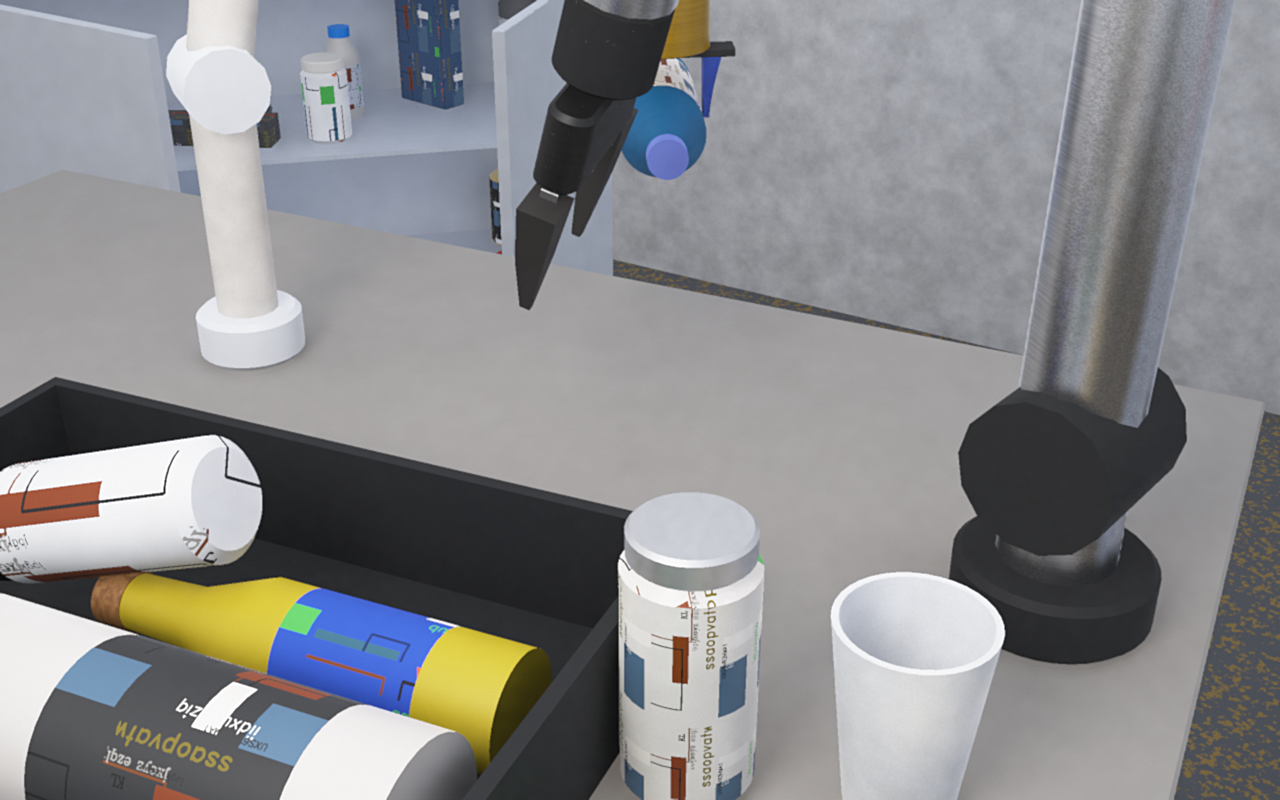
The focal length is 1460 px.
> Guess how far the bottle at (667, 125) is from the lens. No need to be exact. Answer in a sentence.
The bottle at (667, 125) sits about 106 centimetres away.
> What's the camera's distance to the cup at (905, 708)? No need to be exact. Answer in a sentence.
Its depth is about 59 centimetres.
> Less than 40 centimetres between the lens and the jar at (128, 511)?
no
> Roughly how far is the jar at (128, 511) from the bottle at (667, 125) in the actual scene? No need to be exact. Tell me briefly.
Roughly 53 centimetres.
> What's the distance to the surface at (1178, 158) from the camera position? No need to be exact. Tell me briefly.
63 centimetres.
